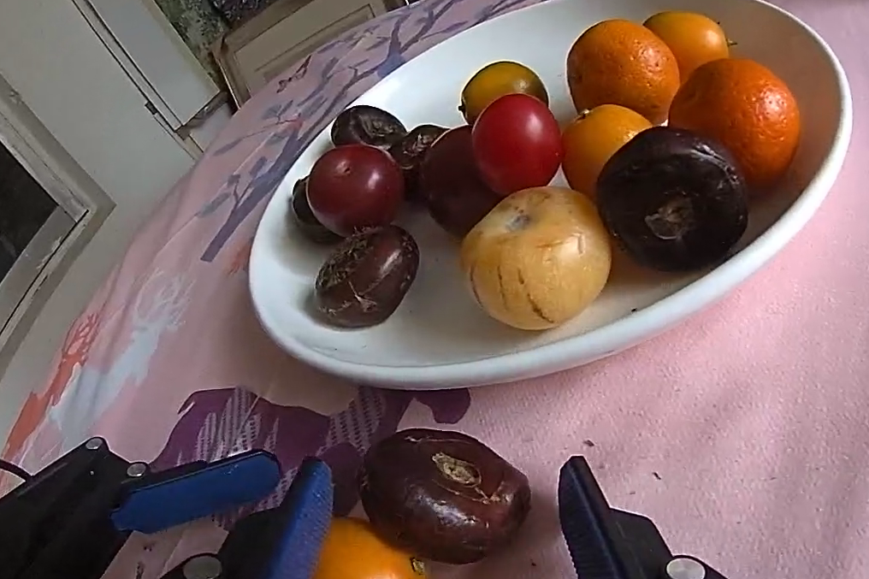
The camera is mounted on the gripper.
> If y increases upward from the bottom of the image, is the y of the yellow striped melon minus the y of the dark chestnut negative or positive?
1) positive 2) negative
1)
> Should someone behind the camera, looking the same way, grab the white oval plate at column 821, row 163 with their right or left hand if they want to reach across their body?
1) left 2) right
1)
